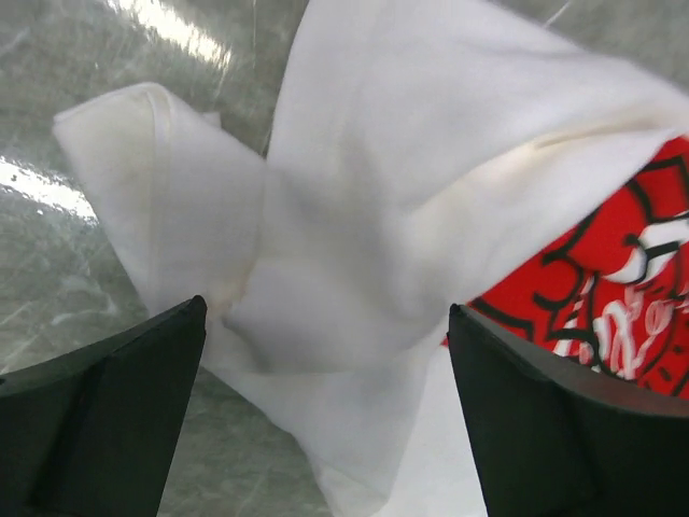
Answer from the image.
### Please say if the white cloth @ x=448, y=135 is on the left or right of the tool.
right

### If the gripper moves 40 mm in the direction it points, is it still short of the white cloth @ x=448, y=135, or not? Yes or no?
yes

